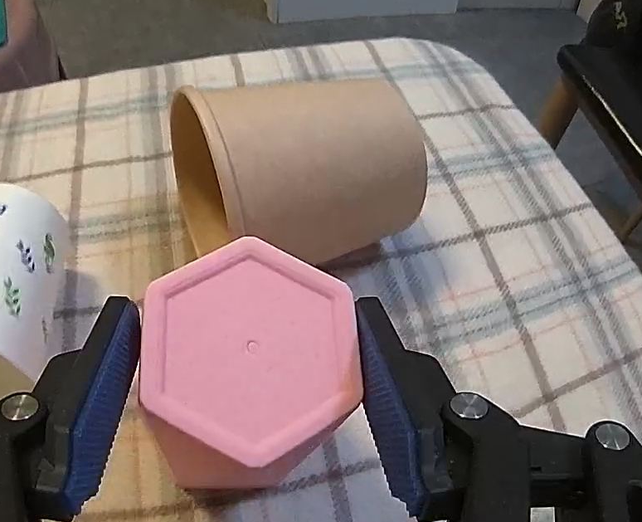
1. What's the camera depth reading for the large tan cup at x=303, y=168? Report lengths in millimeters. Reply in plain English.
About 175 mm.
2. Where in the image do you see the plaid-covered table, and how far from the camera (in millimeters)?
x=552, y=301, 236 mm
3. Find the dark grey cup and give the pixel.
No dark grey cup in view, so I can't say.
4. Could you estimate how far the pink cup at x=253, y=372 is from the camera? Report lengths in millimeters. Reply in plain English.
Its depth is about 99 mm.
